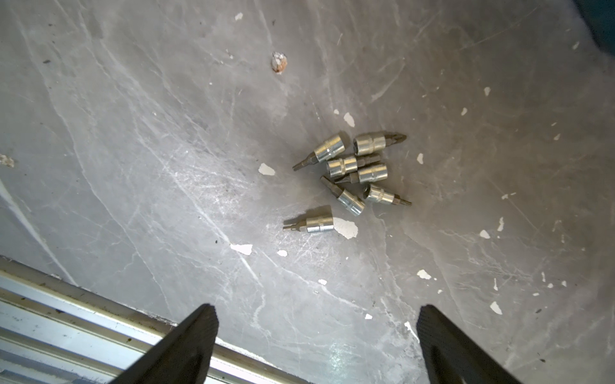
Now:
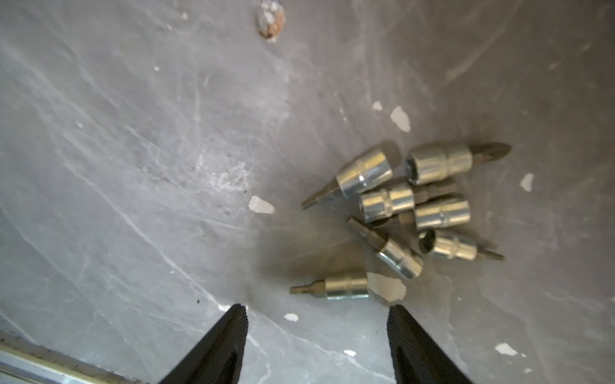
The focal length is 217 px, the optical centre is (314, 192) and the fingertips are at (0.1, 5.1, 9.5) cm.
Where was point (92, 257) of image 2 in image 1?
[142, 207]
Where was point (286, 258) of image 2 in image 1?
[281, 207]
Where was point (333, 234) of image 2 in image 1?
[311, 190]
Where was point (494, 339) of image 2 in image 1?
[415, 266]
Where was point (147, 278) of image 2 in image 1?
[181, 223]
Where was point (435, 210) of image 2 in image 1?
[369, 171]
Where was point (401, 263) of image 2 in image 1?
[350, 204]
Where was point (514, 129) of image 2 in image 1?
[409, 127]
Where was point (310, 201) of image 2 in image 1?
[298, 165]
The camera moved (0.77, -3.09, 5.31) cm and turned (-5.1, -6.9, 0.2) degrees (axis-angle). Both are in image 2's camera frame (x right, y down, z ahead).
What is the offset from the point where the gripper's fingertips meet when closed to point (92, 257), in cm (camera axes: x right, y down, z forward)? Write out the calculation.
Same point in image 1: (142, 207)
Lens distortion: small
With the camera's turn undone = (142, 207) rotated by (5.1, 6.9, -0.2) degrees = (181, 188)
Disparity in x = 181 − 92 = 89 px
Pixels from centre = 181 − 314 = -133 px
Depth = (focal length × move right − pixels from centre × move ahead) / disparity = (217 × 0.77 − (-133) × 5.31) / 89 = (167.09 − (-706.23)) / 89 = 873.32 / 89 = 9.8 cm
Right of the camera ≈ -10.1 cm
Down from the camera ≈ 2.7 cm
Offset = (right, down, depth) − fingertips = (-10.1, 2.7, 9.8) − (0.1, 5.1, 9.5) = (-10.2, -2.4, 0.3) cm
Between the fingers? no
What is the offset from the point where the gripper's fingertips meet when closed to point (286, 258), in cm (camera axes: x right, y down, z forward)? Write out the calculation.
Same point in image 1: (281, 207)
Lens distortion: small
With the camera's turn undone = (281, 207) rotated by (5.1, 6.9, -0.2) degrees = (307, 188)
Disparity in y = 188 − 258 = -70 px
Pixels from centre = 188 − 192 = -4 px
Depth = (focal length × move down − pixels from centre × move ahead) / disparity = (217 × (-3.09) − (-4) × 5.31) / (-70) = (-670.53 − (-21.24)) / (-70) = -649.29 / (-70) = 9.3 cm
Right of the camera ≈ -1.2 cm
Down from the camera ≈ 2.6 cm
Offset = (right, down, depth) − fingertips = (-1.2, 2.6, 9.3) − (0.1, 5.1, 9.5) = (-1.3, -2.5, -0.2) cm
Between the fingers? no
